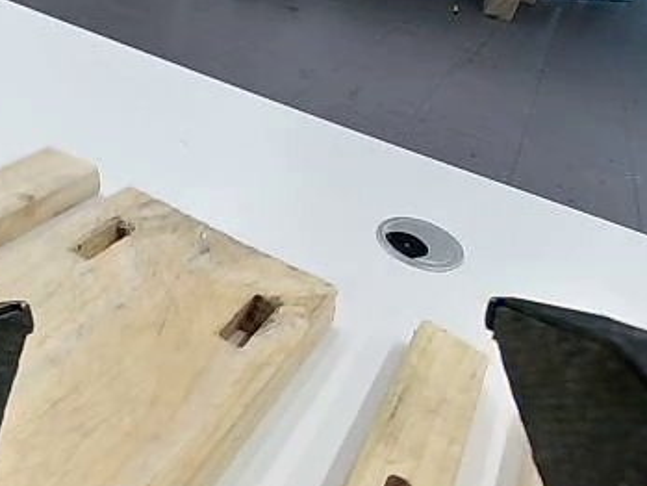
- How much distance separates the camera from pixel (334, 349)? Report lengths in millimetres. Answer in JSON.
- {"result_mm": 283}
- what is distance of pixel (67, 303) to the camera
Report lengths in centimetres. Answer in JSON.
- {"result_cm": 23.2}
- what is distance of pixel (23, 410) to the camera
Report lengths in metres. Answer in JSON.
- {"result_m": 0.185}
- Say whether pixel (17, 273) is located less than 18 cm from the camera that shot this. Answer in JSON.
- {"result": false}
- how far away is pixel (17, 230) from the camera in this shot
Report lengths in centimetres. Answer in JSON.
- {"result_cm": 29.3}
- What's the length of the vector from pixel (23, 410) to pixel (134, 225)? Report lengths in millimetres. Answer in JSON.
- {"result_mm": 123}
